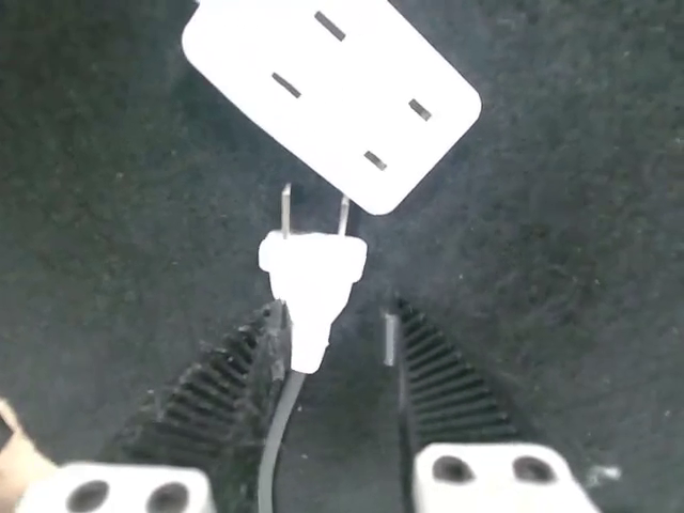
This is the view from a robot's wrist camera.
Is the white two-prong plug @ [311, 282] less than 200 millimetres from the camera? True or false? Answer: True.
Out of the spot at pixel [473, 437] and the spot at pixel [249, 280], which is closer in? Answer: The spot at pixel [473, 437].
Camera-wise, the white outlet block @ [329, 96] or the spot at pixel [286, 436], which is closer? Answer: The white outlet block @ [329, 96].
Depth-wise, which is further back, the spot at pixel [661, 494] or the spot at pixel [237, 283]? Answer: The spot at pixel [661, 494].
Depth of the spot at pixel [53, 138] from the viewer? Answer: ~106 millimetres.
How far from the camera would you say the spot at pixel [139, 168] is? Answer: ~109 millimetres.
